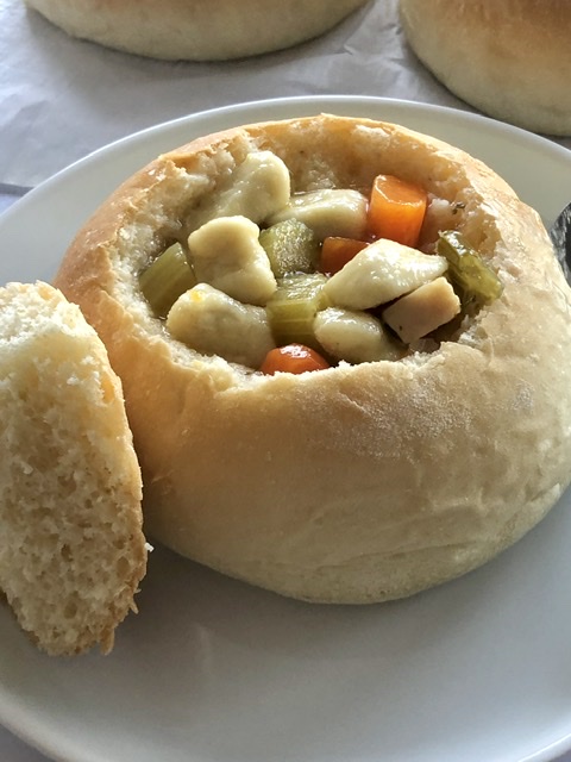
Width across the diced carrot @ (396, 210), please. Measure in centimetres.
Around 1.6 cm.

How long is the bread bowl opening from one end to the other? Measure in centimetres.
Around 9.8 cm.

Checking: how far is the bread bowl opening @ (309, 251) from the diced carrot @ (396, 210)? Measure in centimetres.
Around 2.6 cm.

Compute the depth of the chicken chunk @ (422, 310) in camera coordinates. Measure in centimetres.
Around 32.7 cm.

